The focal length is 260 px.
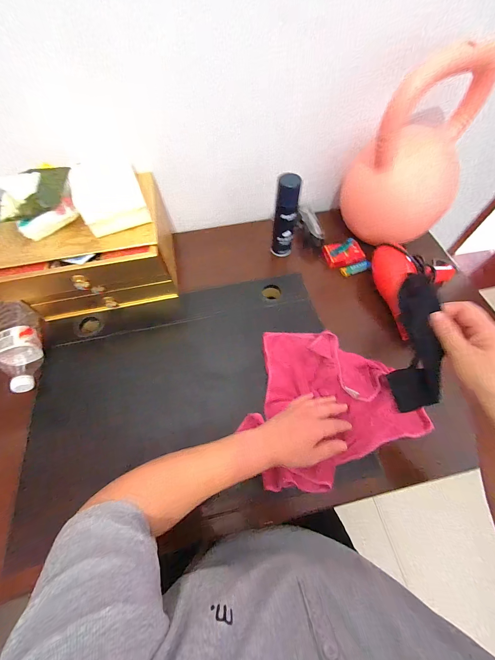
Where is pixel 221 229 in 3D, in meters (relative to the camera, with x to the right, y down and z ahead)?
(-0.082, -0.313, 0.798)

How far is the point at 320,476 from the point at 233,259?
637 millimetres

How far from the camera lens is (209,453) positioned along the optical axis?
0.349m

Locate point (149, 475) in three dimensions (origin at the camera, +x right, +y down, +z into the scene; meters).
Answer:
(-0.123, 0.183, 0.323)

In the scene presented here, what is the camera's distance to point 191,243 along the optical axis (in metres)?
0.789

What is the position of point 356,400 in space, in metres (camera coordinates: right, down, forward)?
(0.204, 0.131, 0.478)

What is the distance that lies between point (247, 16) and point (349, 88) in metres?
0.357

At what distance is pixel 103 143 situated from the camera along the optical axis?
0.780m

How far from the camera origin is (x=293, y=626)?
0.729 feet

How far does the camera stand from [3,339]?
0.494 metres

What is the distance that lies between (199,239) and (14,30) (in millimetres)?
677

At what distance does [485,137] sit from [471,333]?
1000mm

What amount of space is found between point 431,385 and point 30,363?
69.3 centimetres

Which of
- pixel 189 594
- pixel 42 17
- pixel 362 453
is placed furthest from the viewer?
pixel 42 17

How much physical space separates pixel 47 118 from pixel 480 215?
1438 mm

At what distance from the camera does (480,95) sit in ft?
1.634

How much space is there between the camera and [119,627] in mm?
186

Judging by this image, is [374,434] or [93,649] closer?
[93,649]

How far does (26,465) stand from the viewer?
44.3 cm

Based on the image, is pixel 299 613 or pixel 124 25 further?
pixel 124 25

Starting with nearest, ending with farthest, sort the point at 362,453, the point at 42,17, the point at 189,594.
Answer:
the point at 189,594
the point at 362,453
the point at 42,17

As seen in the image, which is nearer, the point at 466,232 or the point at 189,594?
the point at 189,594

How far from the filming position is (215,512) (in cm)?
54.7
